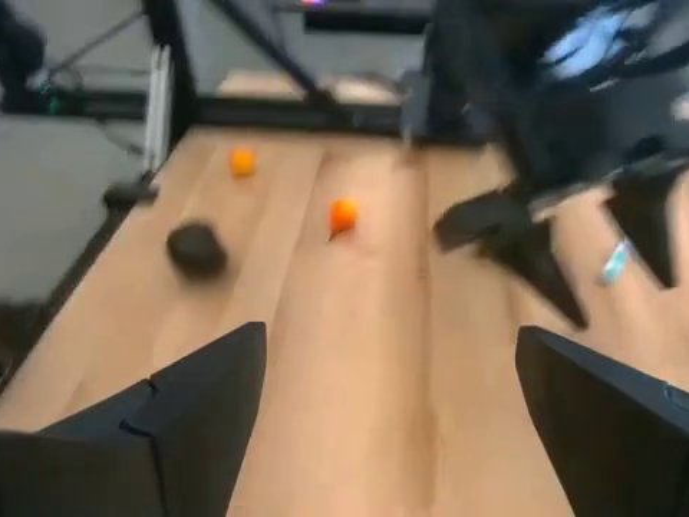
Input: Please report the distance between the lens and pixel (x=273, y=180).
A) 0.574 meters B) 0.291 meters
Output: A)
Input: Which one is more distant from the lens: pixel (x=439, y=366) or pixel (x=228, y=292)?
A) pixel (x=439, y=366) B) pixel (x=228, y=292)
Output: B)
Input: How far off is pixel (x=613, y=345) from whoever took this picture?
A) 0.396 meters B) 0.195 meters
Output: A)
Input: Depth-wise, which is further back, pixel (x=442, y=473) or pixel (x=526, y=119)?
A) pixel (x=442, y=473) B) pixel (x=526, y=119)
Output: A)
